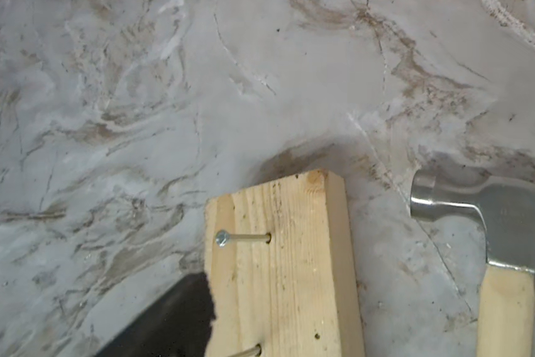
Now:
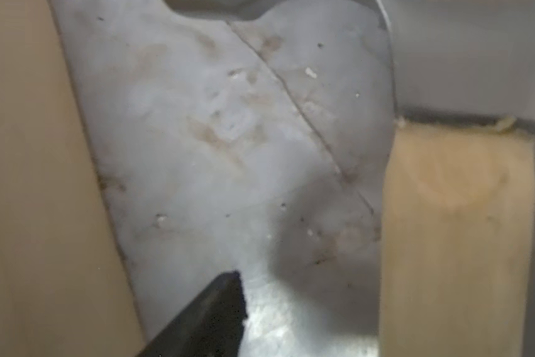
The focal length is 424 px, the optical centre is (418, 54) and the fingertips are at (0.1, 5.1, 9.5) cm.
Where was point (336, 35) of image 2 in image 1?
[459, 231]
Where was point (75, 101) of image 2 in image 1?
[352, 247]
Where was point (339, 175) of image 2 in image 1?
[457, 291]
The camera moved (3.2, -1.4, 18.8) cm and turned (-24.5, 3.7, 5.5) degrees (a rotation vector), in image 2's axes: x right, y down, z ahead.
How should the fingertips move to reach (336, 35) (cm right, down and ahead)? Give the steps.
Match in image 1: (459, 231)
Lens distortion: small
With the camera's turn undone = (459, 231) rotated by (24.5, -3.7, -5.5) degrees = (436, 37)
Parallax in x = 436 - 336 = 100 px
Pixels from centre = 436 - 418 = 18 px
Depth = (focal length * move right - pixels from centre * move ahead) / parallax = (424 * 3.2 - 18 * 18.8) / 100 = (1356.8 - 338.4) / 100 = 1018.4 / 100 = 10.2 cm
Right of the camera = (x - centre x) * depth / focal length = (336 - 418) * 10.2 / 424 = -2.0 cm
Down from the camera = (y - centre y) * depth / focal length = (35 - 54) * 10.2 / 424 = -0.5 cm
From the fingertips = (right, down, depth) - fingertips = (-2.0, -0.5, 10.2) - (0.1, 5.1, 9.5) = (-2.1, -5.6, 0.7) cm
Between the fingers? no
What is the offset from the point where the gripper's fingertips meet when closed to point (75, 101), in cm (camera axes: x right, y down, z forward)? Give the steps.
Match in image 1: (352, 247)
Lens distortion: small
With the camera's turn undone = (352, 247) rotated by (24.5, -3.7, -5.5) degrees = (340, 61)
Parallax in x = 340 - 75 = 265 px
Pixels from centre = 340 - 418 = -78 px
Depth = (focal length * move right - pixels from centre * move ahead) / parallax = (424 * 3.2 - (-78) * 18.8) / 265 = (1356.8 - (-1466.4)) / 265 = 2823.2 / 265 = 10.7 cm
Right of the camera = (x - centre x) * depth / focal length = (75 - 418) * 10.7 / 424 = -8.7 cm
Down from the camera = (y - centre y) * depth / focal length = (101 - 54) * 10.7 / 424 = 1.2 cm
From the fingertips = (right, down, depth) - fingertips = (-8.7, 1.2, 10.7) - (0.1, 5.1, 9.5) = (-8.8, -3.9, 1.2) cm
Between the fingers? no
